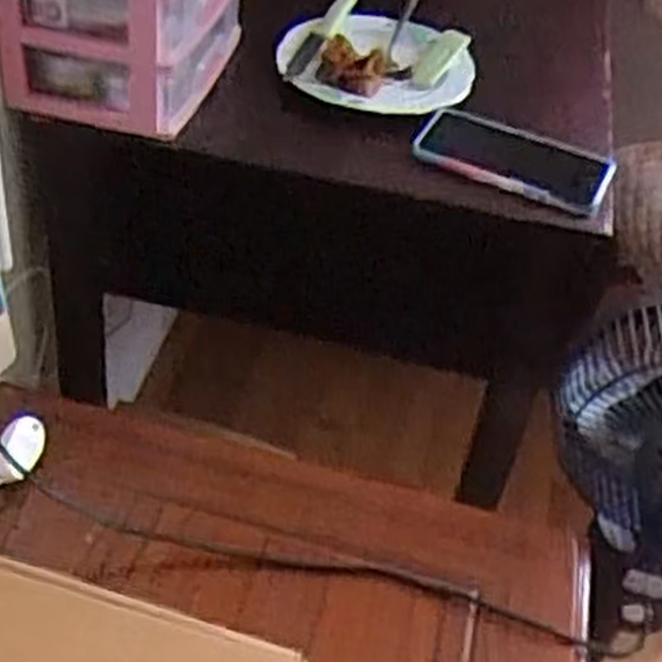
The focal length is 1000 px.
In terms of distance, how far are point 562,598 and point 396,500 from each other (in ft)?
0.450

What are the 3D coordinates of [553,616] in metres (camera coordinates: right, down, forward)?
(0.152, 0.196, 0.716)

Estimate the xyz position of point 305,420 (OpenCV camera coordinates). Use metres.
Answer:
(-0.042, 0.142, 1.604)

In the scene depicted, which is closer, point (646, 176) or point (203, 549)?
point (203, 549)

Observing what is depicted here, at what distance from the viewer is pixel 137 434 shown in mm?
788

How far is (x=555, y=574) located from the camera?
73.6 centimetres

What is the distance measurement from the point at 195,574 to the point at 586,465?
0.375 meters

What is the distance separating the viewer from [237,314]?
40.56 inches

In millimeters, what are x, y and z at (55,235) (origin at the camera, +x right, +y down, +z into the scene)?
(-277, -95, 984)

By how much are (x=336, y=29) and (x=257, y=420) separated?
0.738m

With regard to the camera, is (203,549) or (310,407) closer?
(203,549)

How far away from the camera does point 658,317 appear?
2.761ft

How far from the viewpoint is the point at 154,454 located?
0.772 m

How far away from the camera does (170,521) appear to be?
730 millimetres

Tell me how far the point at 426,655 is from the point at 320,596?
0.082 m

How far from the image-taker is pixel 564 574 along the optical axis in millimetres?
737

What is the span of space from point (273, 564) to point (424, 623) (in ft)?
0.368

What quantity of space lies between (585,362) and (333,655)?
0.336 meters

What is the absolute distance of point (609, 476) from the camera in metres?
0.898

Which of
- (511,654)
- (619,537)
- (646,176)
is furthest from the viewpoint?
(646,176)

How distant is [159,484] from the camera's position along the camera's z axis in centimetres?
75.2

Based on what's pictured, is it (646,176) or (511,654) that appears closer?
(511,654)

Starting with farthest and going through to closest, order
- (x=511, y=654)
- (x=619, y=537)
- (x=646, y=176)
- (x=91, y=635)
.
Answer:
(x=646, y=176), (x=619, y=537), (x=511, y=654), (x=91, y=635)
